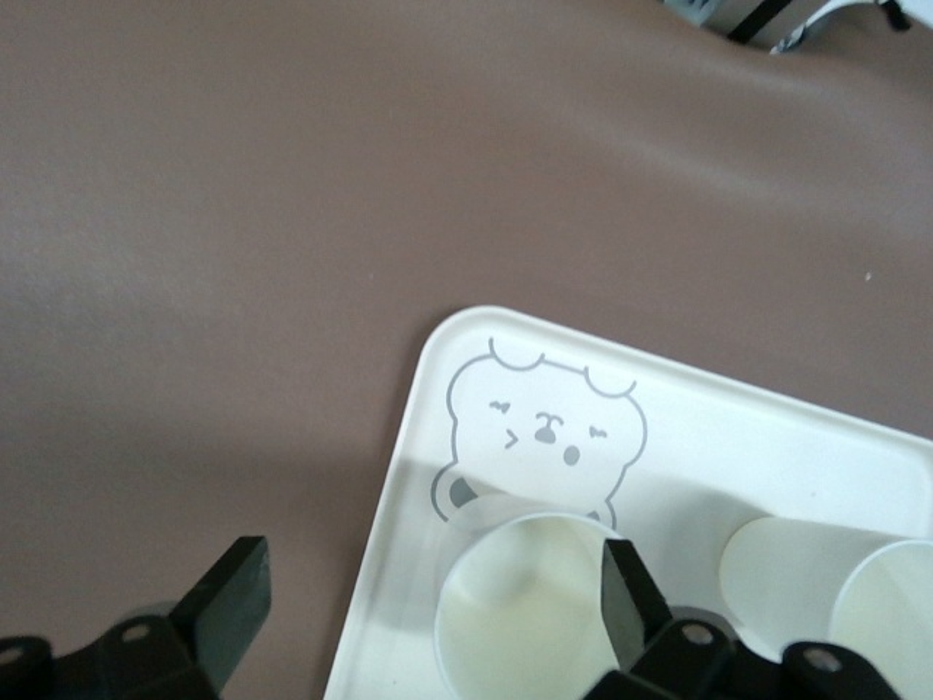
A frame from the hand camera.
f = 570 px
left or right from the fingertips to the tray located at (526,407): right
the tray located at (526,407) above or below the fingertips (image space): above
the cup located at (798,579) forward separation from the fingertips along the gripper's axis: 6.2 centimetres
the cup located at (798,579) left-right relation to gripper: right
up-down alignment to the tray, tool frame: up: 2.8 centimetres
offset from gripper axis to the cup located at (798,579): right: 14.4 centimetres / down: 3.5 centimetres
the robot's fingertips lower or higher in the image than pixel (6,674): higher
